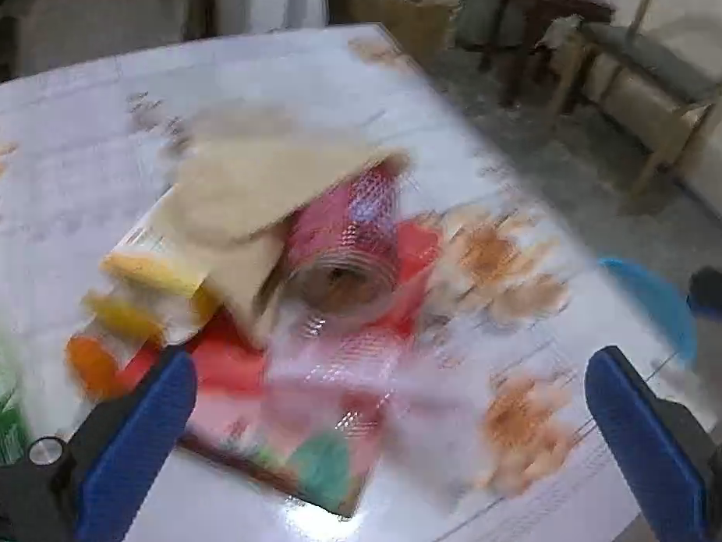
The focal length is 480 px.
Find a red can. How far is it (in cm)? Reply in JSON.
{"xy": [344, 240], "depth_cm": 25.1}
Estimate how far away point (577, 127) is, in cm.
161.9
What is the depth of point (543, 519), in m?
0.207
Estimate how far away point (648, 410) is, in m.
0.081
